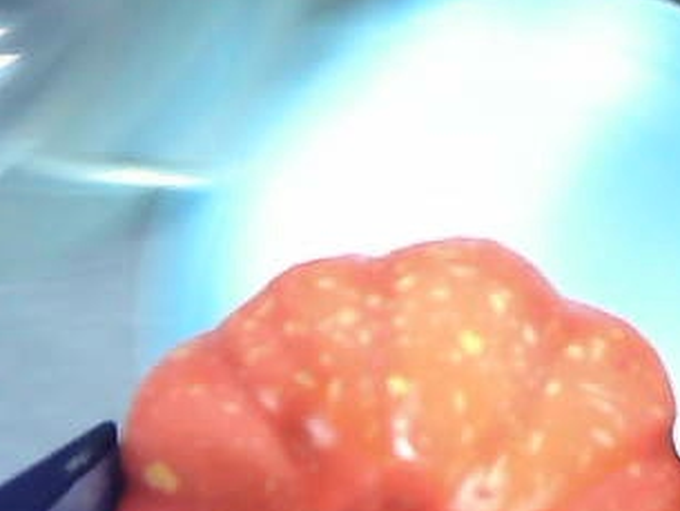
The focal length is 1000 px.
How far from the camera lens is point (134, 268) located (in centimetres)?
32.1

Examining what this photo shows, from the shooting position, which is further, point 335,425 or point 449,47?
point 449,47

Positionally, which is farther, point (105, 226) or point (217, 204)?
point (105, 226)

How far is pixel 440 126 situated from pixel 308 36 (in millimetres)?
48

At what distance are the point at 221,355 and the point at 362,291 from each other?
0.019 m

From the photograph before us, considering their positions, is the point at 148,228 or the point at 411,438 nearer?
the point at 411,438

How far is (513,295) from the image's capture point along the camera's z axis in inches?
4.69

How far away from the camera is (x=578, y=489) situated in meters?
0.111

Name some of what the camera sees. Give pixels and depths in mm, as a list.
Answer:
- blue plate [569, 172]: 295 mm
- pumpkin [415, 503]: 108 mm

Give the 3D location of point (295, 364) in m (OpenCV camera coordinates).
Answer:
(-0.005, 0.012, 0.114)

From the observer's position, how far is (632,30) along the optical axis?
274mm

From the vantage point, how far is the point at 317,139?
0.298 meters

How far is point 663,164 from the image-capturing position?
288 mm

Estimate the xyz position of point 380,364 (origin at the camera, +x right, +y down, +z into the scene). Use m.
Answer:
(0.004, 0.012, 0.112)

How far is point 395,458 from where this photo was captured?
10.8cm

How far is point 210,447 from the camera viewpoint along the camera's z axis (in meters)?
0.113

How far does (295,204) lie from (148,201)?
0.048 meters

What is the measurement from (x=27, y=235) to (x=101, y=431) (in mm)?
210
